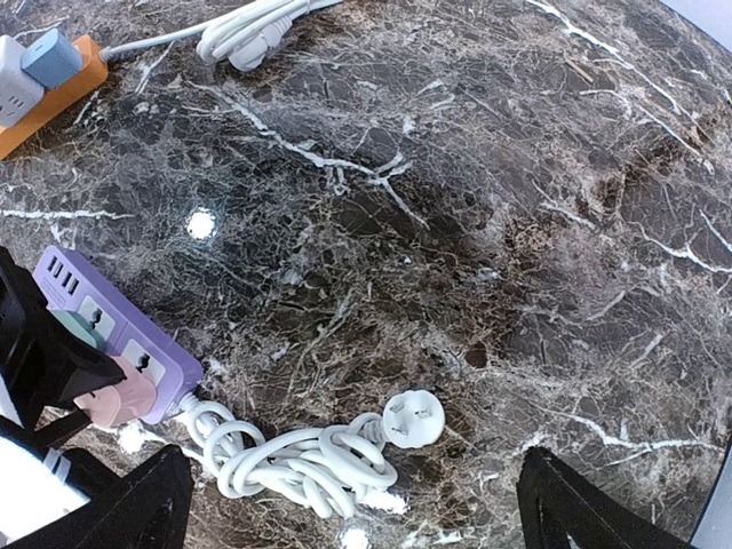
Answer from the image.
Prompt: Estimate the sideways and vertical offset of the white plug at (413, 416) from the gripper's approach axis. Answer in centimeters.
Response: Right 3.1 cm; down 7.0 cm.

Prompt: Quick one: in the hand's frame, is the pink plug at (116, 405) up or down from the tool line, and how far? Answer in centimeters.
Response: Down 5.4 cm.

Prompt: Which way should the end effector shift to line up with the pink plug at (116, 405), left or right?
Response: Left.

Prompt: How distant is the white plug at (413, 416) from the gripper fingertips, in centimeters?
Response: 11.8 cm.

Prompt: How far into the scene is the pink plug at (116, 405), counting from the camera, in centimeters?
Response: 18.0 cm.

